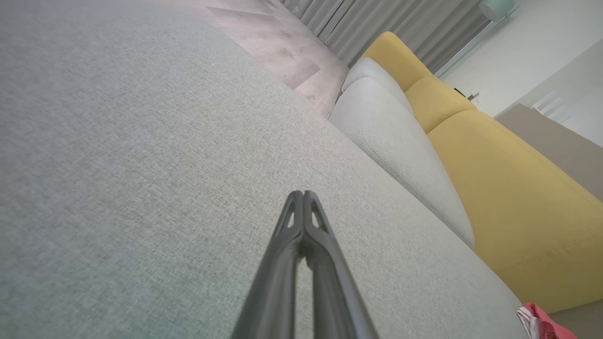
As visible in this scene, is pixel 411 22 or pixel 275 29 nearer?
pixel 275 29

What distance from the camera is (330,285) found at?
6.2 cm

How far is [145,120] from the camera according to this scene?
167 mm

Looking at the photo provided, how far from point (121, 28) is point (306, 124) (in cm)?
22.8

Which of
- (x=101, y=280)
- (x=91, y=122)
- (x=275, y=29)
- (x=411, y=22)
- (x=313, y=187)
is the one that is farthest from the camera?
(x=411, y=22)

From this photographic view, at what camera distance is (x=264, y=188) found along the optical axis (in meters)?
0.20

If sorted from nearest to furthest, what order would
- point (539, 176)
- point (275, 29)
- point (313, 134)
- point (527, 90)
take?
point (313, 134) → point (539, 176) → point (527, 90) → point (275, 29)

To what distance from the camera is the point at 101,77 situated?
0.17m

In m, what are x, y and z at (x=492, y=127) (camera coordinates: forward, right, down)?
(1.123, 0.958, -0.259)

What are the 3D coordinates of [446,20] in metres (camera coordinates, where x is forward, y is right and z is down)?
(2.727, 1.777, -1.944)

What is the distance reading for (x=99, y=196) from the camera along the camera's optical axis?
0.12m

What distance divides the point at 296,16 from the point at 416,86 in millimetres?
1921

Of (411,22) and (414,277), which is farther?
(411,22)

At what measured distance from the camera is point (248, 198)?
18.0 centimetres

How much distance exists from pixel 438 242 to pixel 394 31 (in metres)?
3.40

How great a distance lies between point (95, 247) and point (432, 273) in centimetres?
32.5

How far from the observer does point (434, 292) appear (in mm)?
260

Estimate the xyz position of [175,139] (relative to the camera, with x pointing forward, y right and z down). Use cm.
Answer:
(17.3, -9.5, -3.0)

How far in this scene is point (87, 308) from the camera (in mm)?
98

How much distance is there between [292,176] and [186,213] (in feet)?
0.35

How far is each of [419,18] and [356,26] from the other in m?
0.78

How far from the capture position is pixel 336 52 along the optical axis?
125.98 inches

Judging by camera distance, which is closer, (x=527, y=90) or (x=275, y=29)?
(x=527, y=90)
